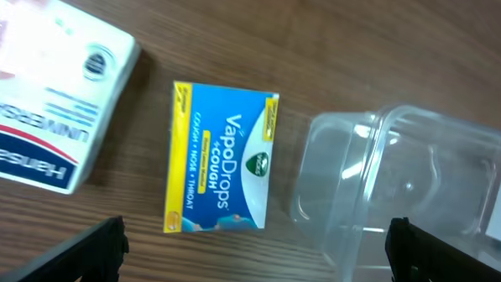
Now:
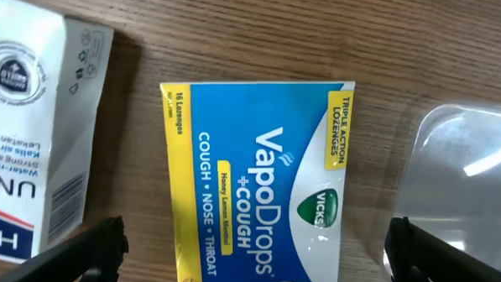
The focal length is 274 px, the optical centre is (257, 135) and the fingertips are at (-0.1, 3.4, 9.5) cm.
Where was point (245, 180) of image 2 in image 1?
[218, 144]
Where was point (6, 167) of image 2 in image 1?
[74, 119]
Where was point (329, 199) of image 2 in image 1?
[263, 159]
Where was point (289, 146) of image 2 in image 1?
[244, 125]
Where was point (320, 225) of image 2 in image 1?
[258, 175]
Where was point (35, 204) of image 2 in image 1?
[84, 146]
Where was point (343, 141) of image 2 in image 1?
[272, 126]
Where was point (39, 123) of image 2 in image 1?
[103, 94]
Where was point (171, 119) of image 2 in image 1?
[179, 103]
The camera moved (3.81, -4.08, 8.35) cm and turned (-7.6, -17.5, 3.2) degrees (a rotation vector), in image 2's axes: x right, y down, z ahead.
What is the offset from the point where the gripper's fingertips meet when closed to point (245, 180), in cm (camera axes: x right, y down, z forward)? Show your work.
In image 1: (218, 144)
Lens distortion: small
With the camera's turn undone = (218, 144) rotated by (7.6, 17.5, -3.2) degrees = (302, 107)
Parallax in y = 107 − 180 = -73 px
Pixels from centre = 107 − 135 = -28 px
Depth = (focal length × move down − pixels from centre × move ahead) ÷ parallax = (274 × (-4.08) − (-28) × 8.35) ÷ (-73) = (-1117.92 − (-233.8)) ÷ (-73) = -884.12 ÷ (-73) = 12.1 cm
Right of the camera = (x − centre x) × depth ÷ focal length = (245 − 257) × 12.1 ÷ 274 = -0.5 cm
Down from the camera = (y − centre y) × depth ÷ focal length = (180 − 135) × 12.1 ÷ 274 = 2.0 cm
From the fingertips = (right, down, depth) − fingertips = (-0.5, 2.0, 12.1) − (-0.1, 3.4, 9.5) = (-0.4, -1.4, 2.6) cm
Would closing now pinch that exact spot? no
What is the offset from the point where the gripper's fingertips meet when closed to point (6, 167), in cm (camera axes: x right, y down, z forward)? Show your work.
In image 1: (74, 119)
Lens distortion: small
With the camera's turn undone = (74, 119) rotated by (7.6, 17.5, -3.2) degrees = (174, 93)
Parallax in x = 174 − 6 = 168 px
Pixels from centre = 174 − 257 = -83 px
Depth = (focal length × move right − pixels from centre × move ahead) ÷ parallax = (274 × 3.81 − (-83) × 8.35) ÷ 168 = (1043.94 − (-693.05)) ÷ 168 = 1736.99 ÷ 168 = 10.3 cm
Right of the camera ≈ -9.6 cm
Down from the camera ≈ 1.2 cm
From the fingertips = (right, down, depth) − fingertips = (-9.6, 1.2, 10.3) − (-0.1, 3.4, 9.5) = (-9.5, -2.2, 0.8) cm
Would closing now pinch that exact spot? no
